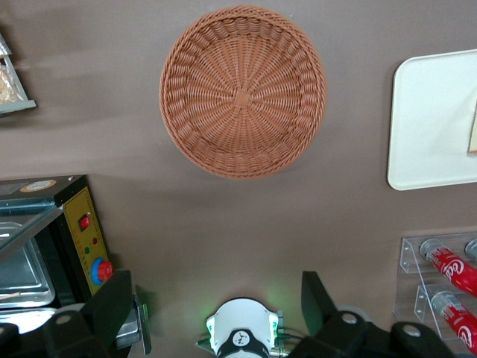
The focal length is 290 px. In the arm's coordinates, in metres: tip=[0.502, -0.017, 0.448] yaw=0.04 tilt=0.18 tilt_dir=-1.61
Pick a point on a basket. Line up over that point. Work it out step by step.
Basket: at (243, 90)
Spot straight below the gripper: (235, 135)
Offset right in the picture ~ 0.016 m
Offset up in the picture ~ 0.084 m
Picture right, in the arm's axes = (cos(yaw), sin(yaw)) = (cos(0.04), sin(0.04)) = (0.999, 0.040)
Picture up, in the arm's axes = (-sin(yaw), cos(yaw)) = (-0.040, 0.999)
Move = offset right * picture right + offset up * picture up = 0.016 * (0.999, 0.040) + 0.084 * (-0.040, 0.999) = (0.013, 0.085) m
Goal = tip + move = (0.502, -0.017) + (0.013, 0.085) = (0.515, 0.068) m
Distance to move = sqrt(0.013**2 + 0.085**2) = 0.086 m
Lined up before moving (within 0.02 m)? 0.086 >= 0.02, so no
